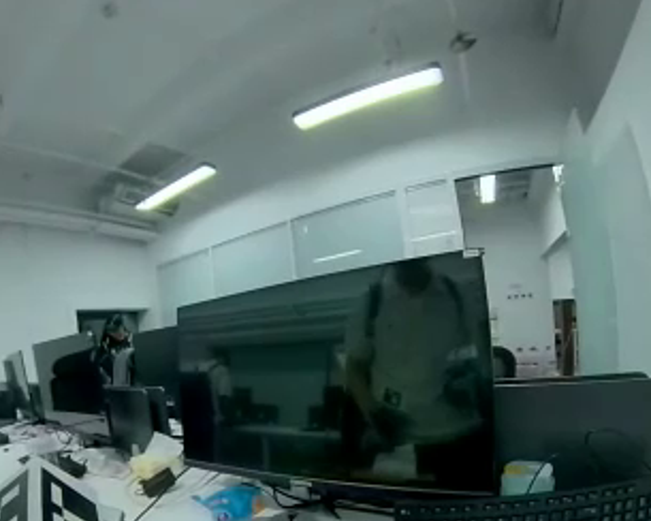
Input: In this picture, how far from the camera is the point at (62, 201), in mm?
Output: 3375 mm.
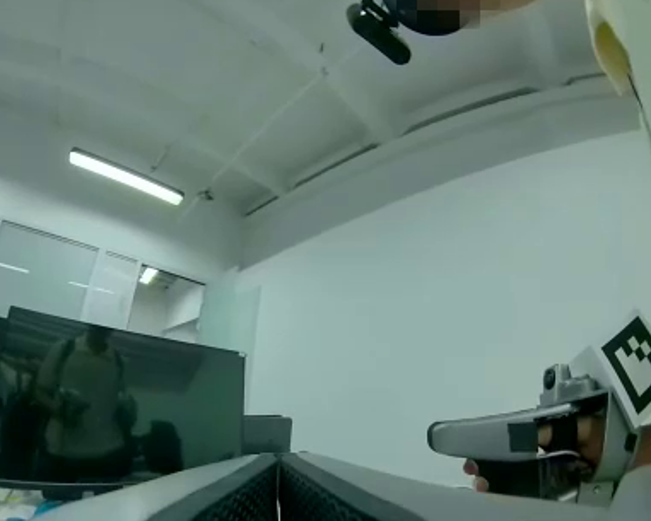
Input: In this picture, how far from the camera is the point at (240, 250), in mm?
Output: 3716 mm.
